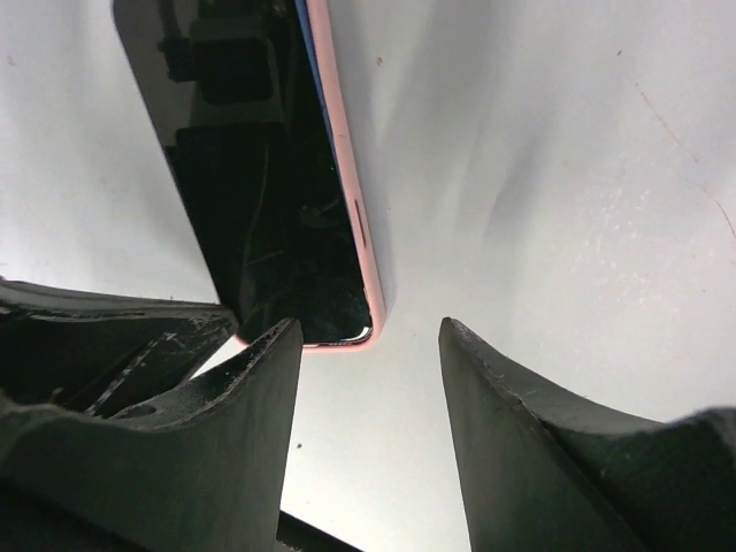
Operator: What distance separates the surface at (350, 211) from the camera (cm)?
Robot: 17.1 centimeters
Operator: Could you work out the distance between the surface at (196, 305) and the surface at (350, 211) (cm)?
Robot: 7.6 centimeters
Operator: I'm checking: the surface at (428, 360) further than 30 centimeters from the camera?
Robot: No
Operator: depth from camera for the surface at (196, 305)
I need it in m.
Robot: 0.187 meters
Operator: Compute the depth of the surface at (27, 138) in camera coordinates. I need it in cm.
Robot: 22.5 centimeters
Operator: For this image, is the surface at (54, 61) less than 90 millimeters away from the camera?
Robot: No
